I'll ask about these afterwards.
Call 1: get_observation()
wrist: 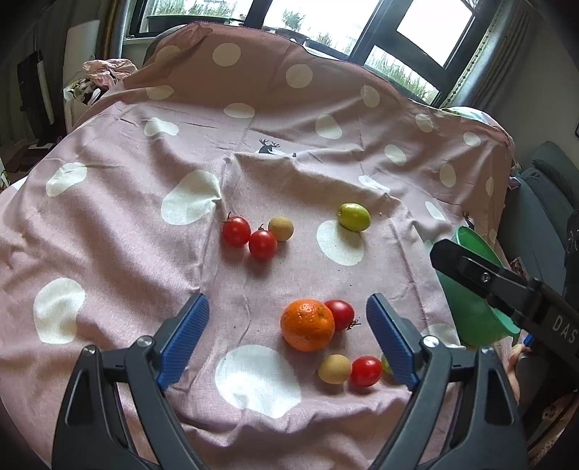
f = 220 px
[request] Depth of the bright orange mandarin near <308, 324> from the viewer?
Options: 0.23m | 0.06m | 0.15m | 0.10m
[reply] 0.15m
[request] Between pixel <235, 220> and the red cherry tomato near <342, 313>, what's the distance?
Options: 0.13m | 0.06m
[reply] 0.13m
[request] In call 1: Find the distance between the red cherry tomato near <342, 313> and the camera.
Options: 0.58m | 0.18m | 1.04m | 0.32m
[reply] 0.18m
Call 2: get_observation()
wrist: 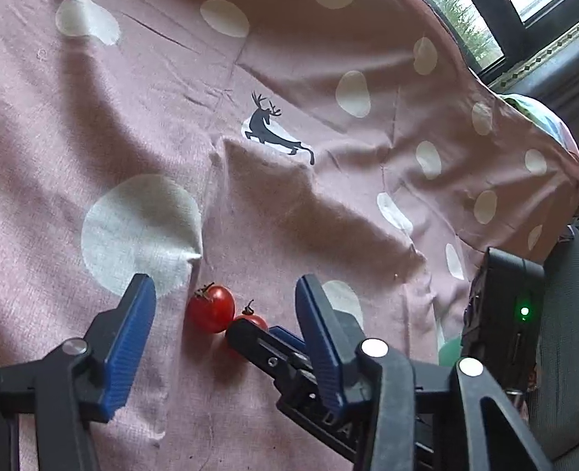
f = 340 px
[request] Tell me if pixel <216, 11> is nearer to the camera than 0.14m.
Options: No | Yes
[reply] No
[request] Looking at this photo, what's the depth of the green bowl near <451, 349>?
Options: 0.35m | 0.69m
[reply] 0.35m
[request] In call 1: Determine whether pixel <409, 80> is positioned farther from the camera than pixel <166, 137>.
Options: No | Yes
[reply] Yes
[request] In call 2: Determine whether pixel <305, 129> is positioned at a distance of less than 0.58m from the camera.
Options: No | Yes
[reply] Yes
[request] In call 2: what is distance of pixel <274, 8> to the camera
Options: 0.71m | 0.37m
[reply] 0.37m
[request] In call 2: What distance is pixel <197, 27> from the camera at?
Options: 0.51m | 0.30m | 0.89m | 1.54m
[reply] 0.30m
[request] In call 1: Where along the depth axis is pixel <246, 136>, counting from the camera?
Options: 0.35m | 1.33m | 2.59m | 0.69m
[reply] 0.35m
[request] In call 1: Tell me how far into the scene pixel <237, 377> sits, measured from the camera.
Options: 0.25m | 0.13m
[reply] 0.13m
